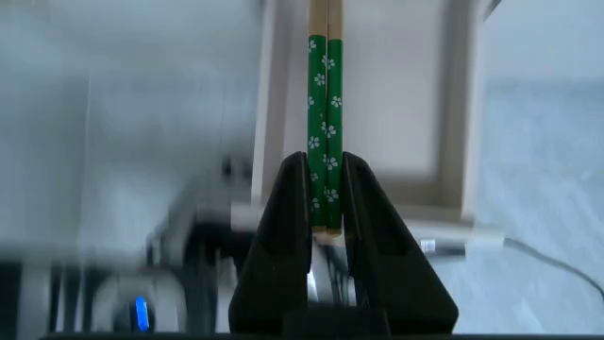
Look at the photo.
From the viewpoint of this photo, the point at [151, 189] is 1147 millimeters away.
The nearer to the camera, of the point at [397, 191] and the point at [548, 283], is the point at [397, 191].
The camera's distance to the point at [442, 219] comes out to 465 millimeters.
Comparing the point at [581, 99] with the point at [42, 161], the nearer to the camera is the point at [581, 99].
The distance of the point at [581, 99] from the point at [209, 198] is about 1062 millimeters.
